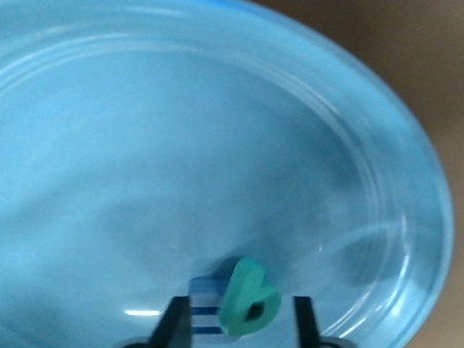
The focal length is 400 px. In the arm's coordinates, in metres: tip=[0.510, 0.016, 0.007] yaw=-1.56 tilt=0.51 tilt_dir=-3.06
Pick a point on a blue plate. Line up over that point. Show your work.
Blue plate: pixel (141, 132)
Where the gripper would land: (241, 318)
Gap right in the image ≈ -0.027 m
Gap up in the image ≈ 0.082 m
Image right, in the arm's axes = (cos(yaw), sin(yaw)) = (cos(-1.56), sin(-1.56)) = (0.011, -1.000)
Image up, in the arm's axes = (-sin(yaw), cos(yaw)) = (1.000, 0.011)
Move = gap right × image right + gap up × image up = -0.027 × (0.011, -1.000) + 0.082 × (1.000, 0.011) = (0.082, 0.028) m
Goal = tip + move = (0.510, 0.016) + (0.082, 0.028) = (0.592, 0.044) m
Length of the move = √(0.082² + 0.028²) = 0.087 m
Lined up already (within 0.02 m)? 0.087 ≥ 0.02, so no
